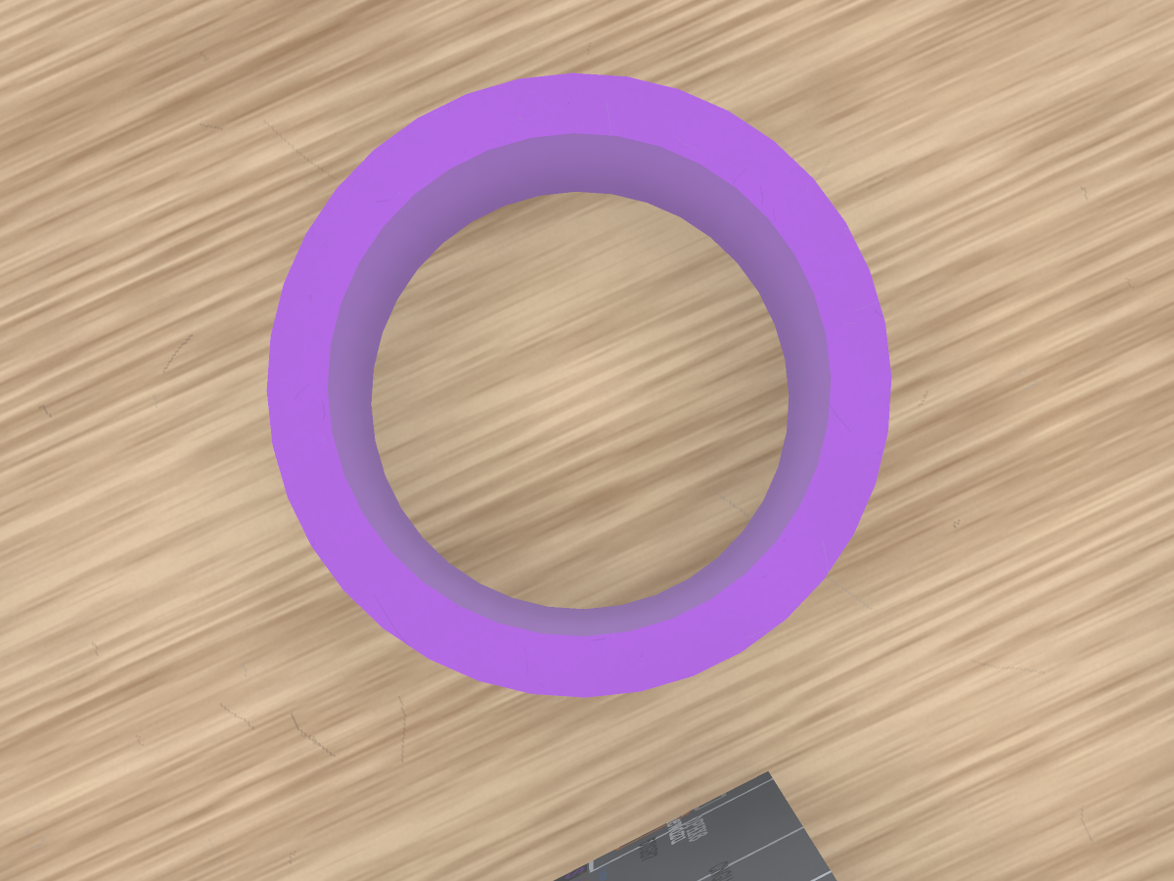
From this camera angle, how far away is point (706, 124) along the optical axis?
0.23 m

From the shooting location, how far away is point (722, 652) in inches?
9.14

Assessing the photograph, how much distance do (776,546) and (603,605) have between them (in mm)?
56

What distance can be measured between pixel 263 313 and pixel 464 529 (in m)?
0.05

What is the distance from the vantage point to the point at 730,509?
28.1 cm

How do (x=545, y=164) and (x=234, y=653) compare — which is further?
(x=234, y=653)

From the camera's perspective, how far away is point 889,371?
0.23 meters

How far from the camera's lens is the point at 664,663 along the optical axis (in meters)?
0.23

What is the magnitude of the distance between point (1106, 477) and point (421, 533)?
0.12 meters

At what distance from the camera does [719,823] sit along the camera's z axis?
0.26 meters

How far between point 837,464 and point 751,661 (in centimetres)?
6.0

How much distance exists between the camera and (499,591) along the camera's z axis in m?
0.28

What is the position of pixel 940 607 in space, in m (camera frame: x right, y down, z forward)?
(0.064, 0.030, 0.280)

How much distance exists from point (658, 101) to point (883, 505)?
9.0 centimetres

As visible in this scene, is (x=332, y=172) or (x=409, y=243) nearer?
(x=409, y=243)

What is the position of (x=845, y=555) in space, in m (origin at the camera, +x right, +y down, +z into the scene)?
(0.047, 0.021, 0.281)

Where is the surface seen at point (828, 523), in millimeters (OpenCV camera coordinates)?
(36, 12, 233)

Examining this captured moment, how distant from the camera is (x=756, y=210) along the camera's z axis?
23.6 cm

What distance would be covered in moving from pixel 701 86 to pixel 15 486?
0.14 m

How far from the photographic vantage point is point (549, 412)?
11.06 inches
